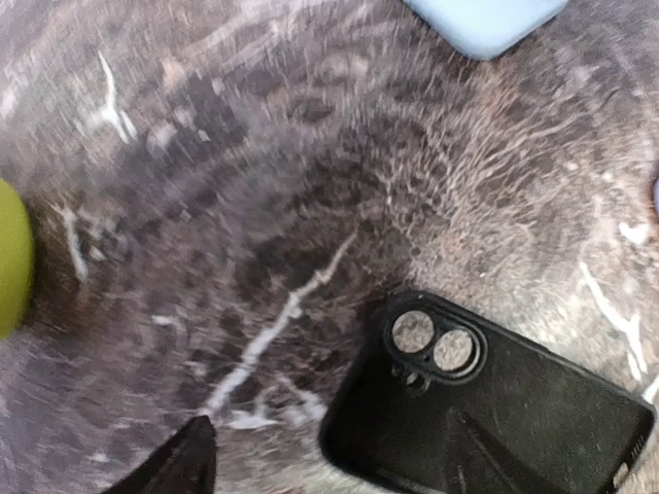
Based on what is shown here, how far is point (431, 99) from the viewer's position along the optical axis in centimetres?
13.2

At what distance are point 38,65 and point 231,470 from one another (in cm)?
27.4

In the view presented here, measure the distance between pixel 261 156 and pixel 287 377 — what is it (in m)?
0.088

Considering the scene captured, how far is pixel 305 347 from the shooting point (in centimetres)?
13.1

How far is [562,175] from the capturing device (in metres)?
0.123

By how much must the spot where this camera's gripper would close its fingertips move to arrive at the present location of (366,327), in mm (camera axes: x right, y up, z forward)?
(14, 24, 37)

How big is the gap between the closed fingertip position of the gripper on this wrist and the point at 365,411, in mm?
38

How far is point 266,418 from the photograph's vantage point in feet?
0.430

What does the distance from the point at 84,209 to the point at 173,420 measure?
0.110m

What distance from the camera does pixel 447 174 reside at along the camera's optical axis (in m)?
0.130

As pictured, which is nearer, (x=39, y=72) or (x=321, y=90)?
(x=321, y=90)

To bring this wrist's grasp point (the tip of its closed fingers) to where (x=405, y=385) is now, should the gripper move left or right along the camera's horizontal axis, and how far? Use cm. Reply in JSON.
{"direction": "right", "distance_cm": 3.0}

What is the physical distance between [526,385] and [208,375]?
0.131 m

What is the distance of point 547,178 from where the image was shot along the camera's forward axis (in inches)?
4.89

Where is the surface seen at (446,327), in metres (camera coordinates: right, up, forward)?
(0.047, -0.030, 0.125)

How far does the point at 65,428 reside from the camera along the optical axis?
143 mm

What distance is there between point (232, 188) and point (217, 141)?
2.3cm

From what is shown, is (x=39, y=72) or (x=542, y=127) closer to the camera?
(x=542, y=127)

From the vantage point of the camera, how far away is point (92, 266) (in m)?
0.146

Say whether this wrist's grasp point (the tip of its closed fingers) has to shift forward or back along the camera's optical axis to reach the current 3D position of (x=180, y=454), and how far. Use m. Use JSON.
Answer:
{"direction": "back", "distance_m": 0.020}

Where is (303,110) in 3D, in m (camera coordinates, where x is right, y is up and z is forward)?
(-0.007, 0.057, 0.138)

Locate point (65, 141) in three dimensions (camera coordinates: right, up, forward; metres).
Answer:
(-0.142, 0.059, 0.155)

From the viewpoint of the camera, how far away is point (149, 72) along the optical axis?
150 mm

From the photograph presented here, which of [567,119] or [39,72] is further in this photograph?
[39,72]

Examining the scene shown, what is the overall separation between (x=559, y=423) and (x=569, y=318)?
0.047m
